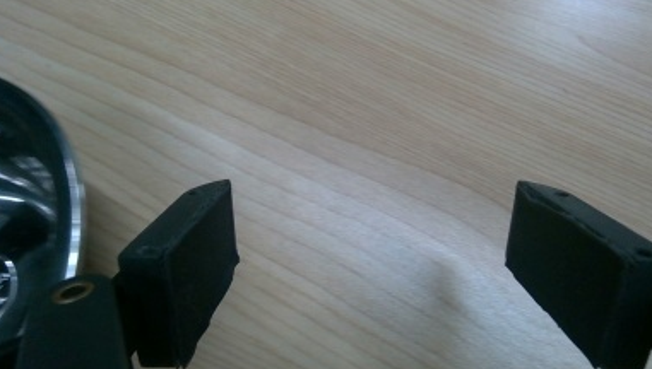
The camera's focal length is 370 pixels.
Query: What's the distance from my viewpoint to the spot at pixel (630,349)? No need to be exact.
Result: That's 7 cm.
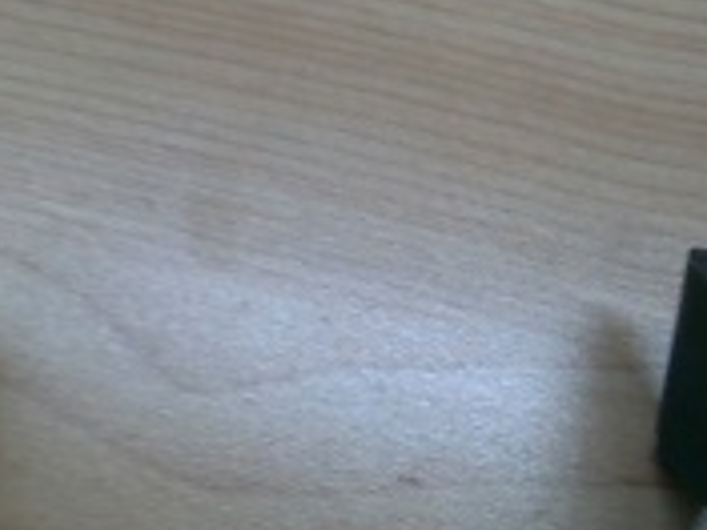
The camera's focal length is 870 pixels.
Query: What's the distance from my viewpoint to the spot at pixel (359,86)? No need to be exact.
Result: That's 12 cm.
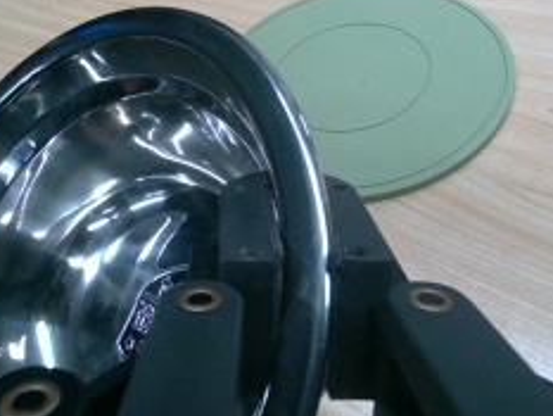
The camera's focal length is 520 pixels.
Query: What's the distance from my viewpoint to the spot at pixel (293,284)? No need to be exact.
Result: That's 8 cm.
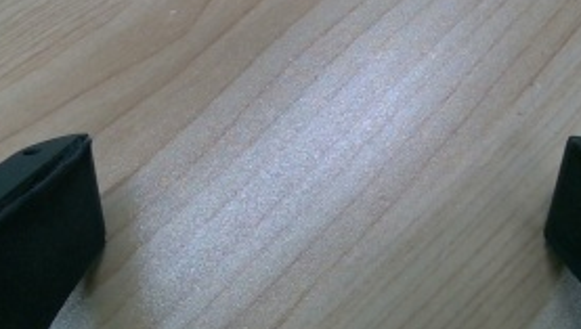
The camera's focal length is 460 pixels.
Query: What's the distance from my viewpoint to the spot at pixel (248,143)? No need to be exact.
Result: That's 10 cm.
